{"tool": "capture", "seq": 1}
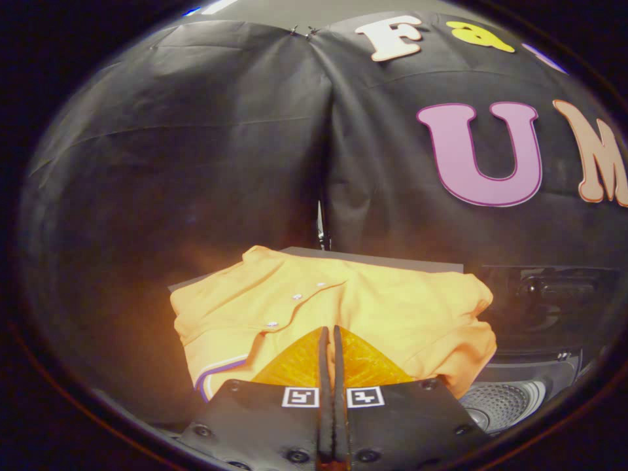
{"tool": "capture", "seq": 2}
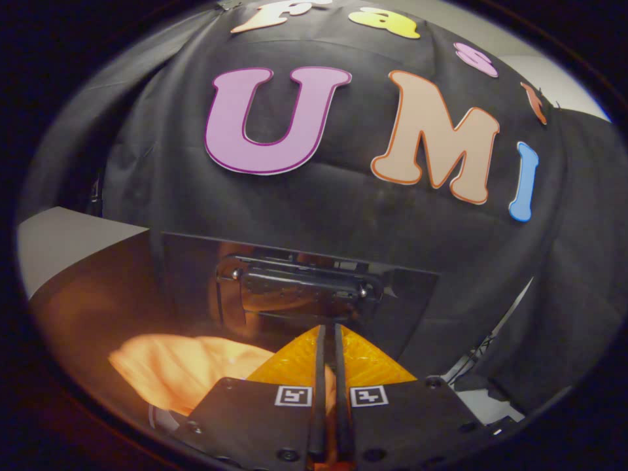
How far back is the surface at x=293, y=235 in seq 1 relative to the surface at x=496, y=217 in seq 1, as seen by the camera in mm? 228 mm
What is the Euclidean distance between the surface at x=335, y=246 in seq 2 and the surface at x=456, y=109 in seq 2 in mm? 451 mm
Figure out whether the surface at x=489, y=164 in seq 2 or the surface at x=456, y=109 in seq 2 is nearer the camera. the surface at x=456, y=109 in seq 2
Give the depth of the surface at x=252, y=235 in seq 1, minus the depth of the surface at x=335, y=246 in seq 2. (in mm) 79 mm
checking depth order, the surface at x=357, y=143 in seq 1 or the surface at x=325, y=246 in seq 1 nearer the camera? the surface at x=357, y=143 in seq 1
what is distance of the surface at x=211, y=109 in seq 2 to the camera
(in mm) 348 mm
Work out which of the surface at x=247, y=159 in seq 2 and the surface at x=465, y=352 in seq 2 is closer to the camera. the surface at x=247, y=159 in seq 2
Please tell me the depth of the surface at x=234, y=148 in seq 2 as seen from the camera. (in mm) 382 mm
